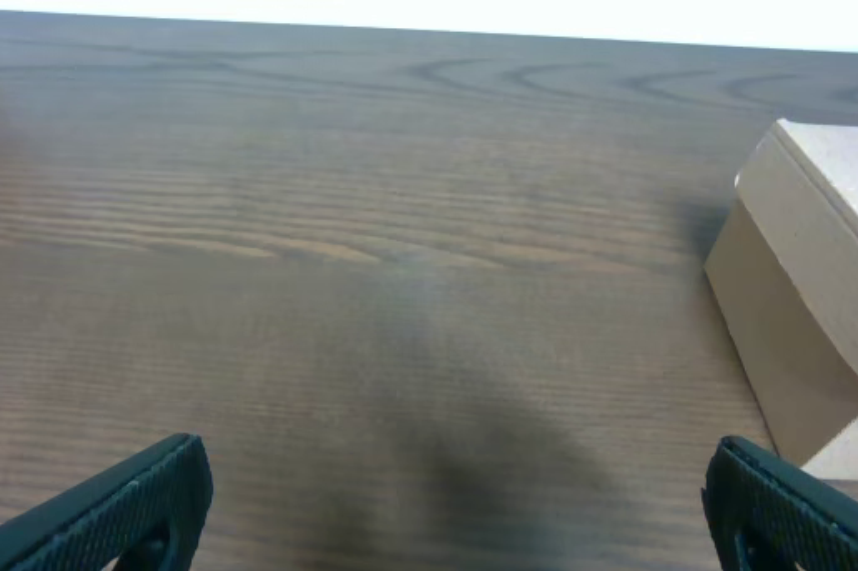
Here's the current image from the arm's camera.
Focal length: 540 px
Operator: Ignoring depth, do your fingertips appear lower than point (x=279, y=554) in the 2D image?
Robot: No.
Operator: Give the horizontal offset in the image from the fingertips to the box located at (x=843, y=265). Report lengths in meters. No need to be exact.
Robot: 0.15 meters right, roughly.
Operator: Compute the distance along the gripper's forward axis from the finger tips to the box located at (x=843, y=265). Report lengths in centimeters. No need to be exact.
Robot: 11 centimeters more.
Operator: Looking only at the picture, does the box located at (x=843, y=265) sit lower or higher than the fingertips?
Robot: The box located at (x=843, y=265) is higher in the picture.
